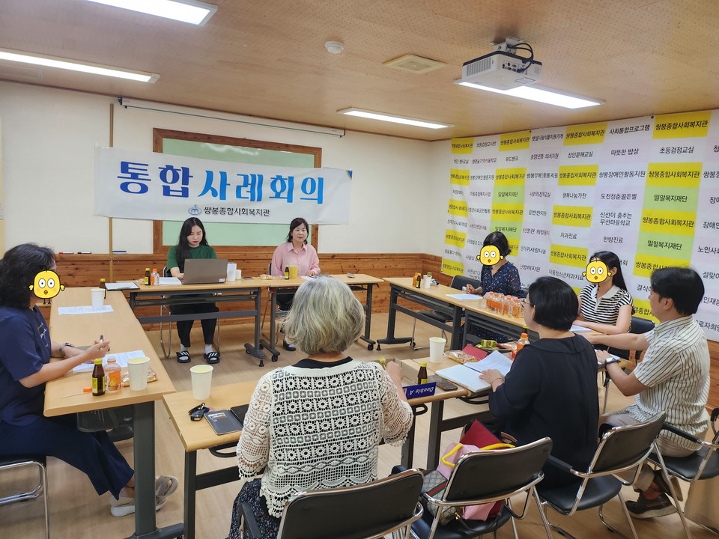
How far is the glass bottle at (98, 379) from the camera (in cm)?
192.0
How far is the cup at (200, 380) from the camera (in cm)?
192.7
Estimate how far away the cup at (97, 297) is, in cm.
319.6
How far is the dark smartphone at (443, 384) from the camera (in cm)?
223.1
